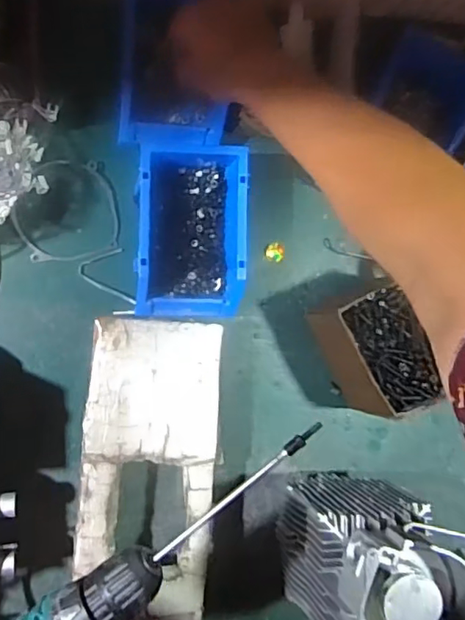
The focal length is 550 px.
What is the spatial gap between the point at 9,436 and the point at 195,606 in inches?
10.62

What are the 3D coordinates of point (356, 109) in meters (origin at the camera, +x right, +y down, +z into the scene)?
(0.088, -0.149, 0.416)

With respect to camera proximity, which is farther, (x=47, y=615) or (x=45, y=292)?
(x=45, y=292)

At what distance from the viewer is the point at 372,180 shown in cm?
38.9

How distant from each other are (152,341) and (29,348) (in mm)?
149

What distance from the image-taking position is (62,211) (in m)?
0.61

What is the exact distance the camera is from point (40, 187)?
0.59 m

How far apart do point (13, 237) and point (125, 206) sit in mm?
133

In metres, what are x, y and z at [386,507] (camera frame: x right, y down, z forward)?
(0.141, 0.188, 0.561)

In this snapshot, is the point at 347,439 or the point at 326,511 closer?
the point at 326,511

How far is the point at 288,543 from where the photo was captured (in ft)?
2.03

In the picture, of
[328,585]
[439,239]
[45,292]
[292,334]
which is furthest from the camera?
[292,334]

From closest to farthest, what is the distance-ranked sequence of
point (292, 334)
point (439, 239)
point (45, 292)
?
point (439, 239), point (45, 292), point (292, 334)

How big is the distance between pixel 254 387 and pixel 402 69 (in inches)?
16.80

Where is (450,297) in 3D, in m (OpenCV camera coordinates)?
(0.122, -0.008, 0.338)

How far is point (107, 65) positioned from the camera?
1.977 feet

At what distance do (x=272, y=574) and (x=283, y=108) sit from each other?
0.54 metres

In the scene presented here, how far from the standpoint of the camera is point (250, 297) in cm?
66.4

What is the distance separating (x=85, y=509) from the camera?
560 mm

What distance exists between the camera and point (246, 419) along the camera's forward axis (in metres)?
0.67

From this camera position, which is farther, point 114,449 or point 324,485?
point 324,485

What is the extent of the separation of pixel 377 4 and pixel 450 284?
0.46 metres

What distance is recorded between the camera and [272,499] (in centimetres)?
68.1
